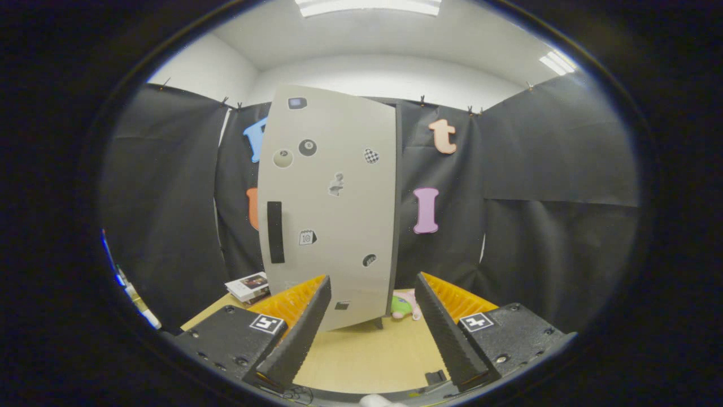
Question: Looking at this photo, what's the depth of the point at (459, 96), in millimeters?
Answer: 1092 mm or so.

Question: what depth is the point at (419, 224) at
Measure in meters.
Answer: Maybe 1.100 m.

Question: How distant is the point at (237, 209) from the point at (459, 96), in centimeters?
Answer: About 189.2 cm, straight-line.

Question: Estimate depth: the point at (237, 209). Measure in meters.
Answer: 0.902 m from the camera.

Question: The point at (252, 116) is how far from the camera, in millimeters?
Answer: Estimated at 906 mm.

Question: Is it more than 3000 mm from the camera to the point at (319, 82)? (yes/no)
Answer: no

